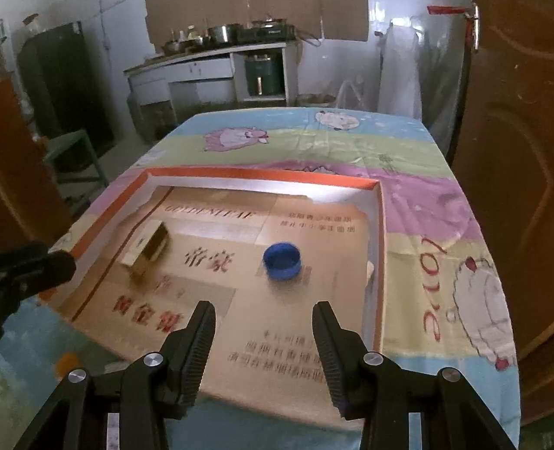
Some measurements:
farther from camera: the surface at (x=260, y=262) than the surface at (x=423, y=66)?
No

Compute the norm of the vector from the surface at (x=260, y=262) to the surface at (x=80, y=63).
My estimate is 2.88 meters.

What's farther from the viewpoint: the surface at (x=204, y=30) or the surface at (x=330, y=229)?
The surface at (x=204, y=30) is deeper.

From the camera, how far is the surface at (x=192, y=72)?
Looks like 1.48 meters.

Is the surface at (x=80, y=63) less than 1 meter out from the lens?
No

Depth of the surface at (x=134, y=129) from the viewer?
It's roughly 2.39 meters from the lens.

